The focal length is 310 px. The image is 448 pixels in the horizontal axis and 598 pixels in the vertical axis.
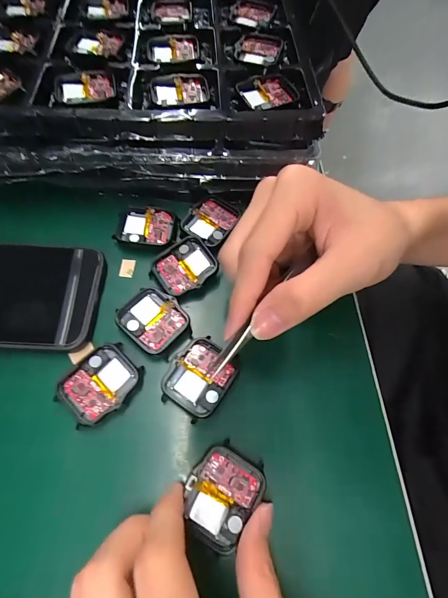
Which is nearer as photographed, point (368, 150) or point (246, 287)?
point (246, 287)

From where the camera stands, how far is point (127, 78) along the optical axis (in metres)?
0.244

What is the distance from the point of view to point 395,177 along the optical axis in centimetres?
144.3

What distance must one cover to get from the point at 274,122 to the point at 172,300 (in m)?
0.141

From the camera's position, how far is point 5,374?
0.695 feet

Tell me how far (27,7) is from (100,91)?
0.495 ft

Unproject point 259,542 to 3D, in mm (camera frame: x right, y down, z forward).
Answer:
(17, 117, 151)

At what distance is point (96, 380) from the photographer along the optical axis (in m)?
0.194

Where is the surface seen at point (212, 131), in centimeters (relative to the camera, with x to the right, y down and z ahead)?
(-0.8, -11.6, 21.8)

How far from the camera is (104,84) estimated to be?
0.766 feet

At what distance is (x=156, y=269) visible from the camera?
23.1cm

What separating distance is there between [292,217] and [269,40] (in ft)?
0.676

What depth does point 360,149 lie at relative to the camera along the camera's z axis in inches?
49.52

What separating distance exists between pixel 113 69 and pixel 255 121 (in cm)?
12.0

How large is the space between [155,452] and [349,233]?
174 millimetres

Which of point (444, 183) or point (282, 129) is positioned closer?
point (282, 129)

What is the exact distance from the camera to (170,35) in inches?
10.49

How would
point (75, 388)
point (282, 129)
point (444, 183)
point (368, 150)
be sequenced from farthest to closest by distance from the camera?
point (444, 183) → point (368, 150) → point (282, 129) → point (75, 388)

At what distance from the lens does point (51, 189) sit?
0.262 metres

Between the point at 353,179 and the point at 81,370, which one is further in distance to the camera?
the point at 353,179

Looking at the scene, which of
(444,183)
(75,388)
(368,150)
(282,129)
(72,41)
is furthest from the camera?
(444,183)

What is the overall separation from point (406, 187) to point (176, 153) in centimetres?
163.0

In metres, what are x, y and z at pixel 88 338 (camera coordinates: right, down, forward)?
(-0.090, 0.026, 0.210)
